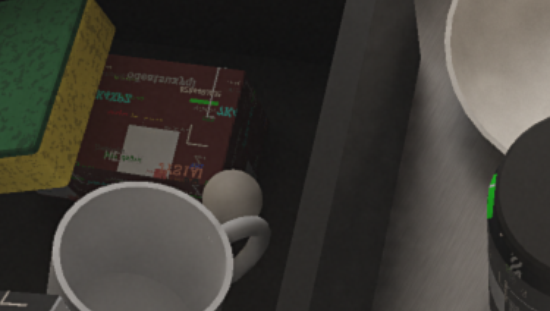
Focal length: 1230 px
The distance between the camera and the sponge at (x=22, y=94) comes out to 60.0 cm.
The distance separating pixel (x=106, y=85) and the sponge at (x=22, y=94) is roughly 7.1 cm.
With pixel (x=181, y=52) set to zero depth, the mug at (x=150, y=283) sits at -11.8 cm.
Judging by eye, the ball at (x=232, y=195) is 60.5 cm from the camera.
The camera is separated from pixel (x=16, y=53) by 62.1 cm.
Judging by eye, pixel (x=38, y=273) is 71.0 cm from the camera.
